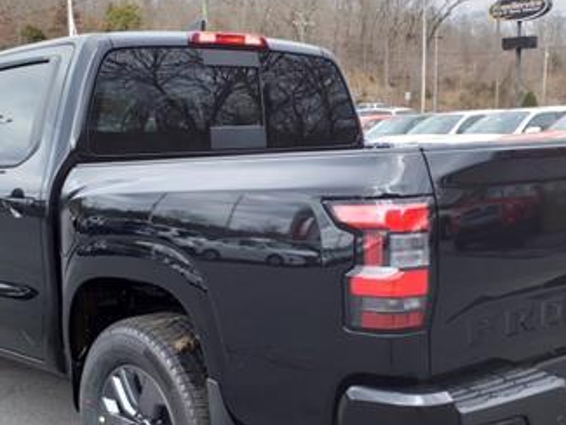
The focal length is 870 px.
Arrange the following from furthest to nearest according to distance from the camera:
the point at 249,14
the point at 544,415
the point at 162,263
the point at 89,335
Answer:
1. the point at 249,14
2. the point at 89,335
3. the point at 162,263
4. the point at 544,415

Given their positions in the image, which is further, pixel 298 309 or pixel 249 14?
pixel 249 14

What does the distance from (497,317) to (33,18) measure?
60.9 meters

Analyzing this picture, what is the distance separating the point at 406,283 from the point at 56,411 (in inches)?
123

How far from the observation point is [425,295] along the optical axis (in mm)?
2390

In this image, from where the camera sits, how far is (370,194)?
2.40 m

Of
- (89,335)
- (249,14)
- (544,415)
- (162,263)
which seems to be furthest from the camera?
(249,14)

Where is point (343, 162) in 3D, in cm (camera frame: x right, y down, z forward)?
(17, -14, 250)

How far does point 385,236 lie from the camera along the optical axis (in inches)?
93.3

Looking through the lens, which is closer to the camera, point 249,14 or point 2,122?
point 2,122

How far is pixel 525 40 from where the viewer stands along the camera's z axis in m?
45.4

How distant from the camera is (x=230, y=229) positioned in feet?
8.95

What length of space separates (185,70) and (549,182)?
6.22 feet

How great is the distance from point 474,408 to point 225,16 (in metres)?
66.1

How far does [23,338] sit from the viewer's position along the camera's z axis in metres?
3.90

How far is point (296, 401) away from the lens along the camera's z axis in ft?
8.53

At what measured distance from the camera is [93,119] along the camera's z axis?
12.1ft

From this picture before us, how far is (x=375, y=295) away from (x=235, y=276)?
0.52 metres

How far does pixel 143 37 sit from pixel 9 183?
892mm

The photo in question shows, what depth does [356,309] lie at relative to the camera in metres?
2.41

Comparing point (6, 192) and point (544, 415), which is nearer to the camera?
point (544, 415)

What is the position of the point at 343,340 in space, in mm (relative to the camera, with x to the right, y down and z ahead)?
(173, 364, 2455)

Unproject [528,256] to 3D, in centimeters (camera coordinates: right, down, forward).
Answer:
(73, 14, 264)
